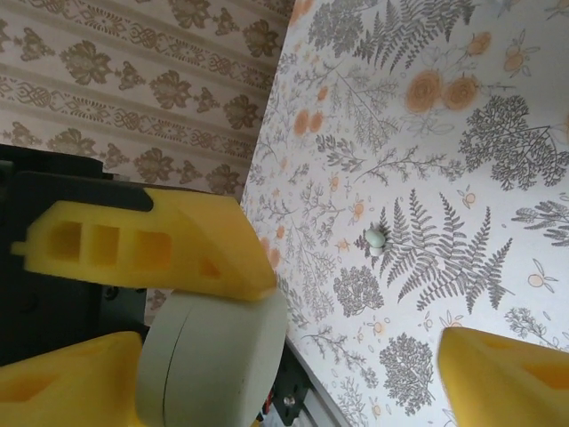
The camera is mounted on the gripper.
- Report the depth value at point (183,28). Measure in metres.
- Approximately 0.60 metres.
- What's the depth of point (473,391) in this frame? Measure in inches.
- Its depth is about 3 inches.
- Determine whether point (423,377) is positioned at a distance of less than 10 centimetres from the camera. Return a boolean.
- false
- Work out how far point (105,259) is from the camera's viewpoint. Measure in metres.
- Looks like 0.09 metres.
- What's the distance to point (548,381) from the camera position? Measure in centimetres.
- Point (548,381) sits about 7 centimetres away.
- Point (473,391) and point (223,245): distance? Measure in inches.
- I'd say 3 inches.
